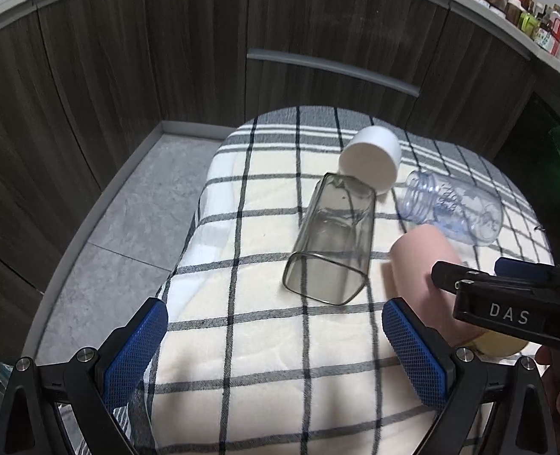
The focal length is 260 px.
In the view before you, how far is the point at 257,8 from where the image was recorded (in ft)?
1.946

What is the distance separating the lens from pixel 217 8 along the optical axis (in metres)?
0.601

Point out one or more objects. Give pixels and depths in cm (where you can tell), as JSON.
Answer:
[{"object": "clear bottle", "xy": [457, 209]}, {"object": "pink cup", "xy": [419, 265], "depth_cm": 19.0}, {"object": "cloth", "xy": [269, 384], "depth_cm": 17.2}, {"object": "smoky glass cup", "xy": [333, 248]}, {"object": "white cup", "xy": [372, 158], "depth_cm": 26.2}]

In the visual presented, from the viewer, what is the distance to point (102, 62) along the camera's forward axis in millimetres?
537

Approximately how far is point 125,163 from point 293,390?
38.65 inches

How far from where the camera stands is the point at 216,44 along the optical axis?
0.711m

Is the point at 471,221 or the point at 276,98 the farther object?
the point at 276,98

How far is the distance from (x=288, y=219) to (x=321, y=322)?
10.9 centimetres

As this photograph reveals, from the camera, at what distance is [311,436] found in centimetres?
14.9

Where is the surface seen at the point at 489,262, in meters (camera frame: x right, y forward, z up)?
(0.277, 0.261, -0.046)

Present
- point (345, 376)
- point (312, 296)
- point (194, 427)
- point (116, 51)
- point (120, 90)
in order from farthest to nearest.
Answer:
point (120, 90), point (116, 51), point (312, 296), point (345, 376), point (194, 427)

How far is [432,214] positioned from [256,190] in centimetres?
19.1

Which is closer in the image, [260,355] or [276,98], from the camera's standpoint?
[260,355]

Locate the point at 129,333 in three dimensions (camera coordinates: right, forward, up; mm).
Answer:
(-53, 76, -37)

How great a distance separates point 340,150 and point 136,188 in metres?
0.844

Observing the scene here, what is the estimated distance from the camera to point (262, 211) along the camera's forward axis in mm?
267

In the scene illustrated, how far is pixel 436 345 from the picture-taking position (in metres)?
0.071

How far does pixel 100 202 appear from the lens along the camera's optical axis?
75.9 cm
